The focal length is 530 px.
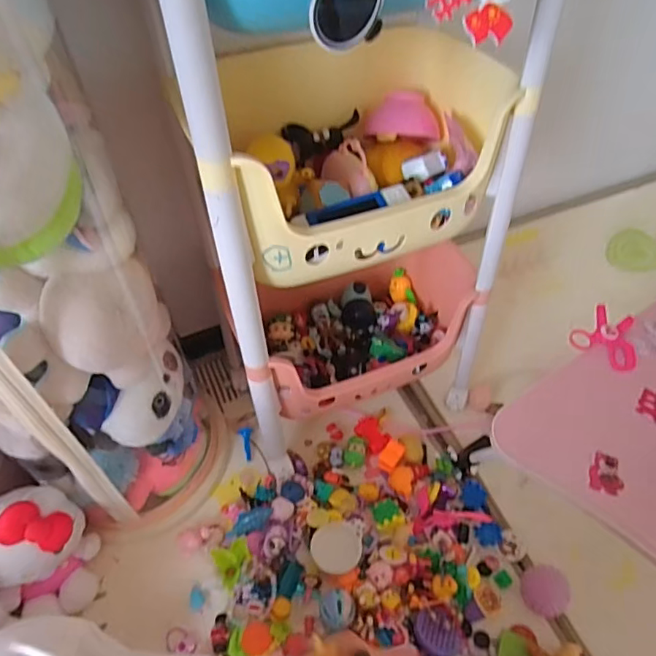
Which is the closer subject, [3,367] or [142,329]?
[3,367]

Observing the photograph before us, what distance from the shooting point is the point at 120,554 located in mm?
789

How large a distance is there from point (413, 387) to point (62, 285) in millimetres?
616

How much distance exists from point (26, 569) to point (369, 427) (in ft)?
1.714

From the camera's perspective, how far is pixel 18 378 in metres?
0.511

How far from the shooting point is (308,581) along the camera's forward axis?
0.747 metres

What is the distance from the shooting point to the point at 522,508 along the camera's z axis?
0.833m

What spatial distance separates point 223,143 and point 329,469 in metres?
0.554

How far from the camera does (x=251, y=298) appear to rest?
59.5 centimetres

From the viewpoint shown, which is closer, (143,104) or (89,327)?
(89,327)

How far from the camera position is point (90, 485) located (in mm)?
686

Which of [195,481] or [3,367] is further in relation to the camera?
[195,481]

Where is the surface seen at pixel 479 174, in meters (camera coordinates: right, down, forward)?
(0.171, -0.173, 0.596)

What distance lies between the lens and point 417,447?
2.861ft

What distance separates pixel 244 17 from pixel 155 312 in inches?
13.32

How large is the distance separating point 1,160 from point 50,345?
0.215 metres

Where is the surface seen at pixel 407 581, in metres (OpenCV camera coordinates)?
(0.111, 0.352, 0.731)

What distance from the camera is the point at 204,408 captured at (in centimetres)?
87.7

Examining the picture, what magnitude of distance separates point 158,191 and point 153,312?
180 millimetres

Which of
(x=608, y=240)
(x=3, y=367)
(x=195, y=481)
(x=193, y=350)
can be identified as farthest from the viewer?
(x=608, y=240)

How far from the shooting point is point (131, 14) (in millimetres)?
554

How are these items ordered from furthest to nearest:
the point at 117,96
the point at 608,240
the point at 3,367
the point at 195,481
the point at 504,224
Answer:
the point at 608,240
the point at 195,481
the point at 504,224
the point at 117,96
the point at 3,367

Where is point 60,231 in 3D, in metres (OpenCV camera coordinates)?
(-0.238, -0.085, 0.470)
